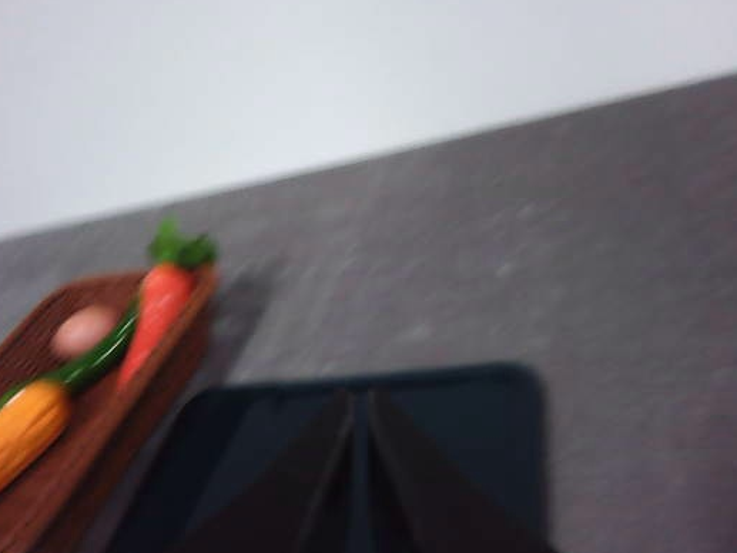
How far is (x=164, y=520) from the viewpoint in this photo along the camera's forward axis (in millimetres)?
412

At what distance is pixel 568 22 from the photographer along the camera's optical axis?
63.1 centimetres

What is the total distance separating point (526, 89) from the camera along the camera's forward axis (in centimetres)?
67.7

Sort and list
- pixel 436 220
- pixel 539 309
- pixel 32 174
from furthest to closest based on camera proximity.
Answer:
1. pixel 32 174
2. pixel 436 220
3. pixel 539 309

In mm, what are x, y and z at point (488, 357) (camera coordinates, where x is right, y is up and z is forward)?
(80, -54, 435)

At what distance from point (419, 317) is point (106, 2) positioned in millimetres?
528

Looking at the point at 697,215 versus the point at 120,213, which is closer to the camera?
the point at 697,215

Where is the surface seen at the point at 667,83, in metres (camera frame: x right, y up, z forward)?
(0.300, 0.194, 0.647)

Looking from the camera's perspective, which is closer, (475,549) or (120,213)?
(475,549)

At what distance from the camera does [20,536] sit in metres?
0.374

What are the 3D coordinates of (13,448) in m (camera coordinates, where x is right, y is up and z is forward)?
(-0.263, -0.128, 0.480)

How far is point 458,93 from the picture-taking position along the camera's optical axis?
0.694m

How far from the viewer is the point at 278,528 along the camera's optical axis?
0.246ft

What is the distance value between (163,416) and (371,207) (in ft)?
0.953

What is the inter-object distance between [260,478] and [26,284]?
821 millimetres

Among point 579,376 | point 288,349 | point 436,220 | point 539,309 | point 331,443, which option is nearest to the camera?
point 331,443

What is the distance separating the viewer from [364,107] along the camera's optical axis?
0.727 meters

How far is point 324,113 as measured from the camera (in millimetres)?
741

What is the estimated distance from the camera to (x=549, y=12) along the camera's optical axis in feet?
2.062

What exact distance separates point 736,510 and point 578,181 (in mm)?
326

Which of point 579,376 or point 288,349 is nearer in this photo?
point 579,376

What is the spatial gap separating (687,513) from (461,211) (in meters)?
0.337

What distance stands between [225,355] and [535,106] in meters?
0.416
